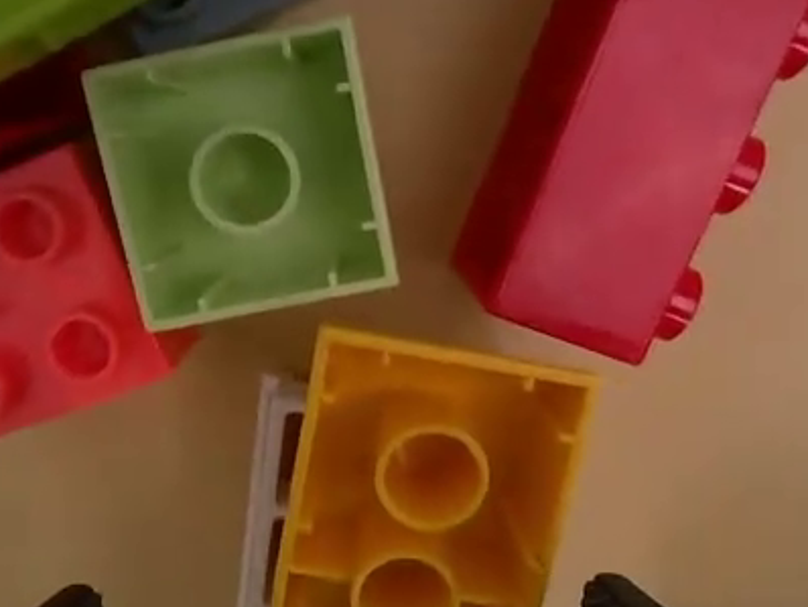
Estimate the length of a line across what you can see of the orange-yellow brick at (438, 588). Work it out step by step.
Actual size ≈ 3.1 cm
Opposite edges: (280, 561), (538, 606)
Apparent size = √((538 - 280)² + (606 - 561)²) = 262 px
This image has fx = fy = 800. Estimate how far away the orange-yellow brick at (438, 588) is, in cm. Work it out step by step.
Depth = focal length · actual size / apparent size = 800 · 3.1 / 262 = 9.5 cm
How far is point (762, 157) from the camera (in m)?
0.090
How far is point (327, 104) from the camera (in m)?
0.097
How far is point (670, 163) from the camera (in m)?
0.087
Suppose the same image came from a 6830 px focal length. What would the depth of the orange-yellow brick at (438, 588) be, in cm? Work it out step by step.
Depth = focal length · actual size / apparent size = 6830 · 3.1 / 262 = 80.8 cm
